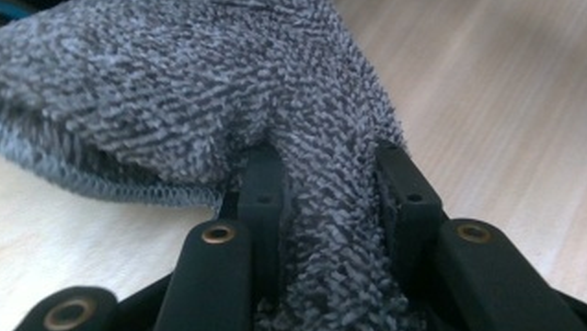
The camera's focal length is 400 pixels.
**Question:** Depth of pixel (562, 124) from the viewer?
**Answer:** 15.1 centimetres.

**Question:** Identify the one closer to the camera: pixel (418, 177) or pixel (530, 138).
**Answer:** Pixel (418, 177).

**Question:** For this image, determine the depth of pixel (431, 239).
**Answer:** 7.4 centimetres.

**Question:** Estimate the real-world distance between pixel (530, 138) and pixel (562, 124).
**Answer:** 1.6 centimetres.

